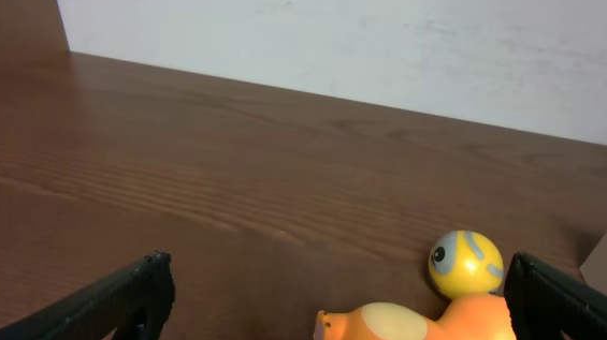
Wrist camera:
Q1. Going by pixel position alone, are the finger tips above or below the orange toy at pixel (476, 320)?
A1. In the picture, the finger tips are above the orange toy at pixel (476, 320).

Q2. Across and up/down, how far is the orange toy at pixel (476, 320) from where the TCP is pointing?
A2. 88 mm right and 117 mm down, then it's aligned.

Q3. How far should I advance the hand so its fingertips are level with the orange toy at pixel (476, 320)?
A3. Still 75 mm.

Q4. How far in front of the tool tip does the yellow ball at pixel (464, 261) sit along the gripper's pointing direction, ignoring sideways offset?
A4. 130 mm forward.

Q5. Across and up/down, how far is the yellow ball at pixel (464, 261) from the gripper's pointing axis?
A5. The sideways and vertical offset from the gripper's axis to the yellow ball at pixel (464, 261) is 99 mm right and 121 mm down.

